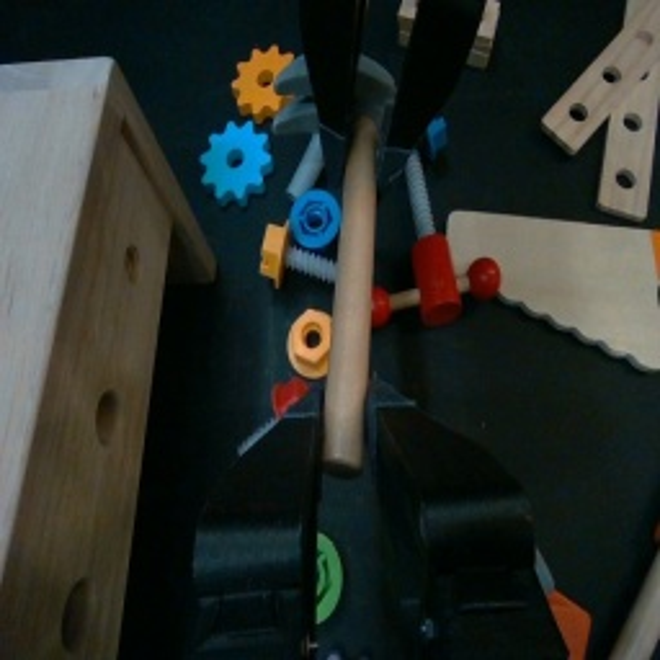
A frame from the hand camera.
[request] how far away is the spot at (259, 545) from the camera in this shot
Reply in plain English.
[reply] The camera sees the spot at (259, 545) at a depth of 0.070 m.
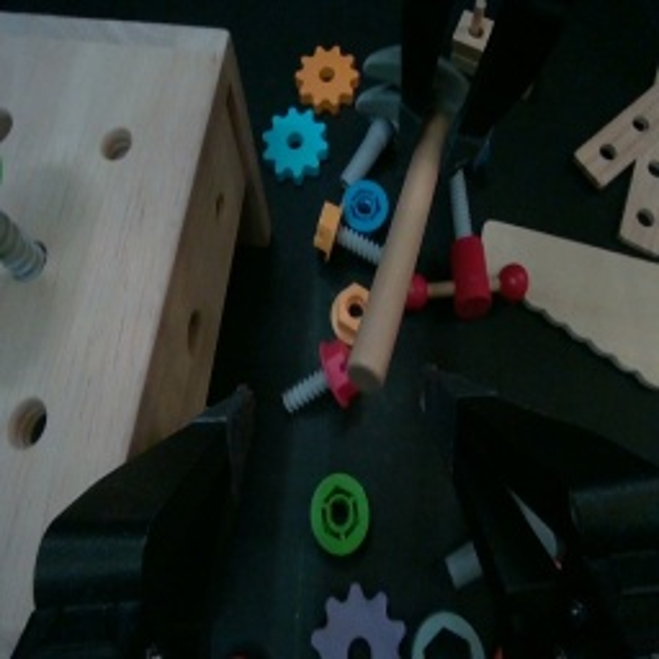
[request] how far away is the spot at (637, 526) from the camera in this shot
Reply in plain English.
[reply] The camera sees the spot at (637, 526) at a depth of 0.071 m.
